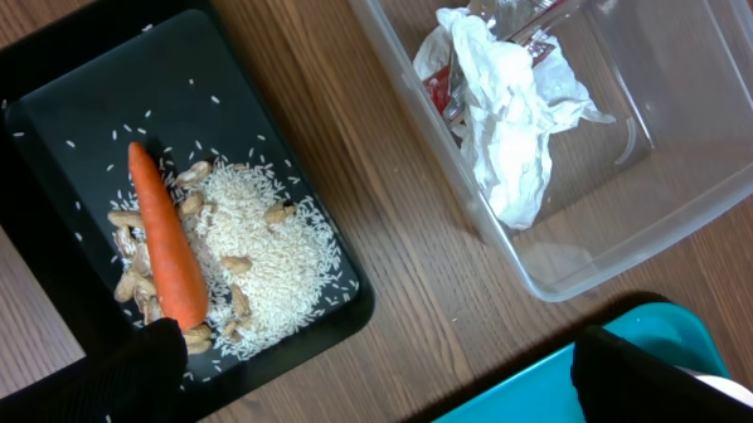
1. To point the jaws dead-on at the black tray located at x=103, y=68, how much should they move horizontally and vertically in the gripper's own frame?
left 0.200 metres, up 0.028 metres
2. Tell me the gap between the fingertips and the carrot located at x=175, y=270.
around 0.234 metres
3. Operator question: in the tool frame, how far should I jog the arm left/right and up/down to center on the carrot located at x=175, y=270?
left 0.142 metres, down 0.096 metres
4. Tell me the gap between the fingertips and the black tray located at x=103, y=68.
around 0.307 metres
